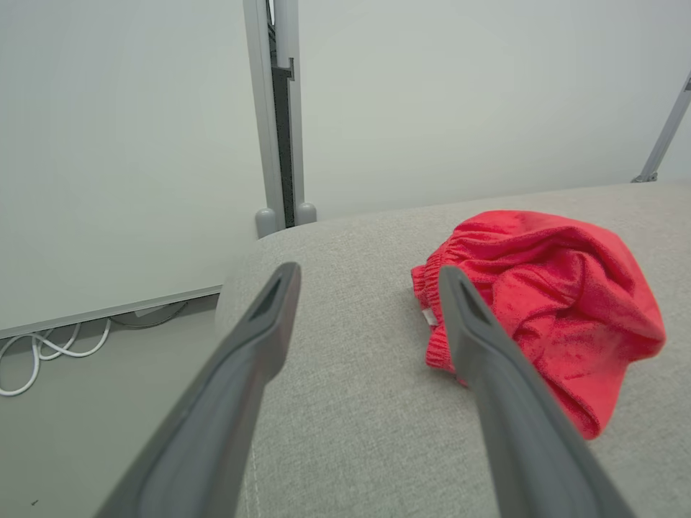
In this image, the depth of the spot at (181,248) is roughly 67.3cm.
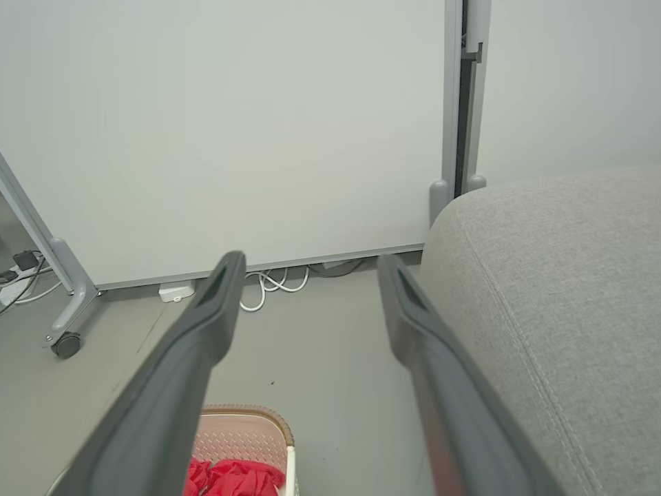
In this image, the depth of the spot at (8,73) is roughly 59.3cm.
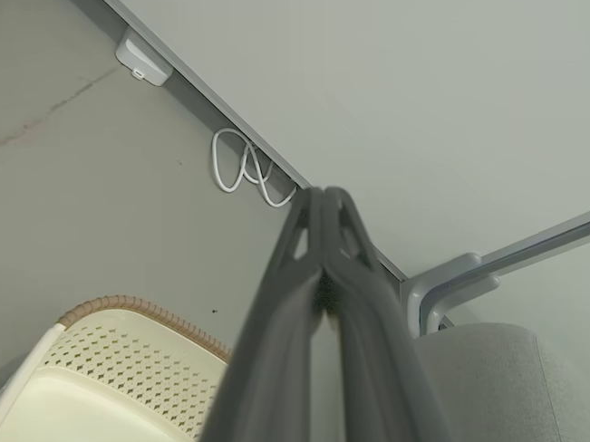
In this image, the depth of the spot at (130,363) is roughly 48.4cm.
